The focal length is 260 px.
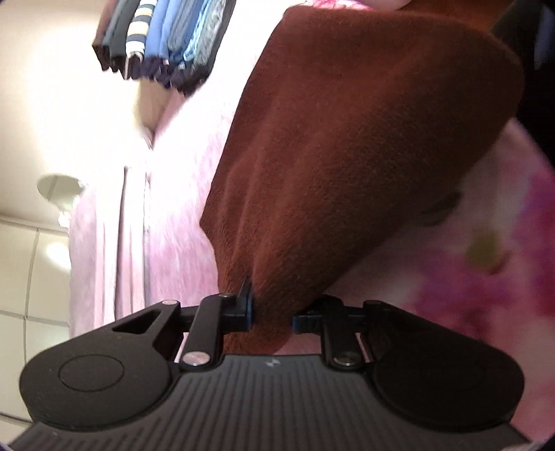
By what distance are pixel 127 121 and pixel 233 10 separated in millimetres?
931

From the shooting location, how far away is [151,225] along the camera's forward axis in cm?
86.1

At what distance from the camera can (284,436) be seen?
0.038 metres

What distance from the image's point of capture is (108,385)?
0.045 meters

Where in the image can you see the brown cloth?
(347, 156)

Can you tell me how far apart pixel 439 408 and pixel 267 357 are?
47 mm

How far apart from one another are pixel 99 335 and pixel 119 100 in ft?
4.689

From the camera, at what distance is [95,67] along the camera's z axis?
0.935m

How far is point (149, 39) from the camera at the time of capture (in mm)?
495

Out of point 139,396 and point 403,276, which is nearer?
point 139,396

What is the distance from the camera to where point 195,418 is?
0.042 m

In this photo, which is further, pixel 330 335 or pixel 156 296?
pixel 156 296

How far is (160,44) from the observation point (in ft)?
1.701

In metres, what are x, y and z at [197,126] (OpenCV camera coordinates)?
(-0.170, -0.230, 0.543)

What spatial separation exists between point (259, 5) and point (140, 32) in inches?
13.62

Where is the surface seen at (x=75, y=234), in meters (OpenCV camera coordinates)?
(-0.847, 0.032, 0.875)

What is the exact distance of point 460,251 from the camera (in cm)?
9.9
